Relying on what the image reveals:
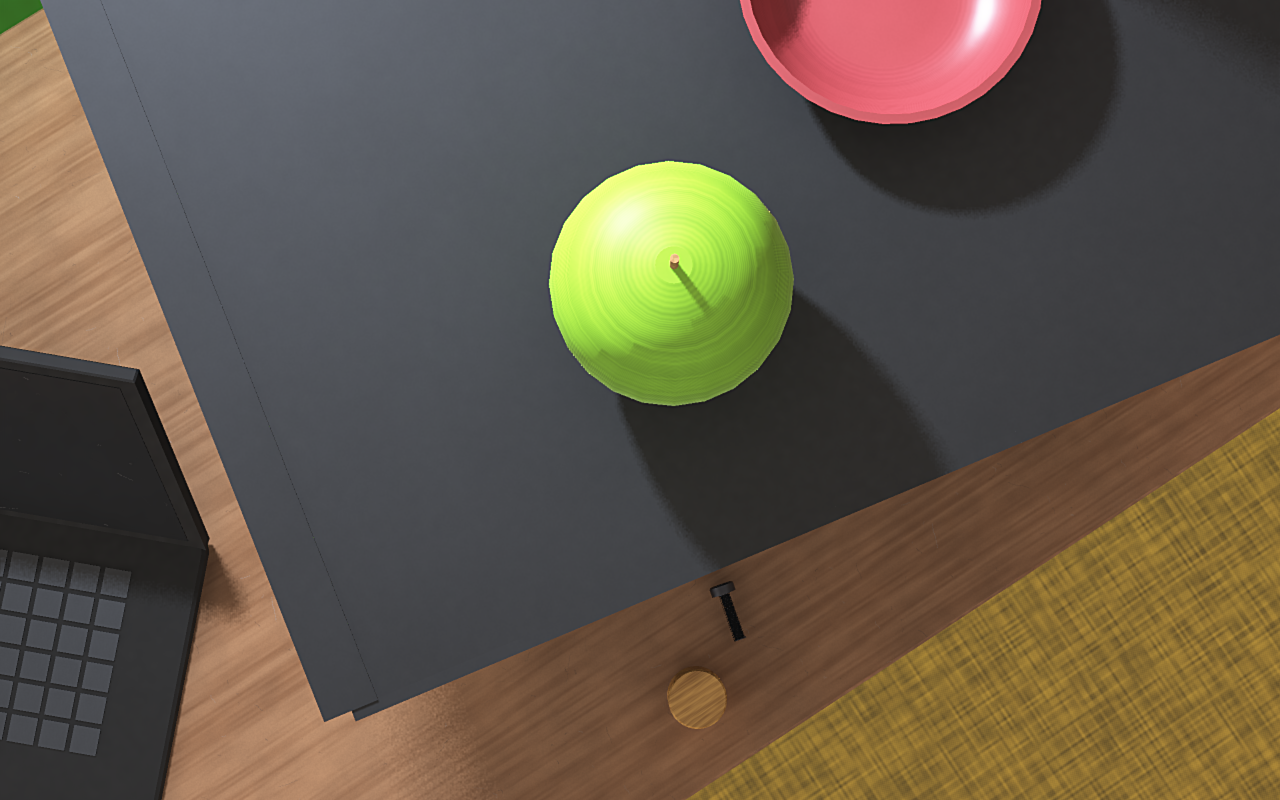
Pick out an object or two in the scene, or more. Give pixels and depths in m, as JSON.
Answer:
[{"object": "bolt", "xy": [729, 608], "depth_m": 0.986}]

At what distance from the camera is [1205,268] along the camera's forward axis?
1.684 feet

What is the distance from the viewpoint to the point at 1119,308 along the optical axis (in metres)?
0.512

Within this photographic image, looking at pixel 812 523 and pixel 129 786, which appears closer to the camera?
pixel 812 523

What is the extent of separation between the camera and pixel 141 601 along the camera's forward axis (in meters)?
0.985

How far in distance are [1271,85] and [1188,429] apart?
1.710ft

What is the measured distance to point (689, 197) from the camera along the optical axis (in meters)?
0.453

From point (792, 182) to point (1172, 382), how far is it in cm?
57.2

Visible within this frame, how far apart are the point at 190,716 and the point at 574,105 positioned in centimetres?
60.7

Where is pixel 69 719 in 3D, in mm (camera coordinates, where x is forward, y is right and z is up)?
(978, -342, -191)

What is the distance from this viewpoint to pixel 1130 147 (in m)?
0.517

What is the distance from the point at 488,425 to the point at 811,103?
144 millimetres

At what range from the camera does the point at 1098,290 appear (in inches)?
20.19

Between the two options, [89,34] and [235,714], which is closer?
[89,34]

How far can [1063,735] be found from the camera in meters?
1.614

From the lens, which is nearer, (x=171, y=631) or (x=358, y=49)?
(x=358, y=49)

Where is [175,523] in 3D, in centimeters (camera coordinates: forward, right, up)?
(95.7, -27.2, -7.2)

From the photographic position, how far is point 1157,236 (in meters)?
0.514
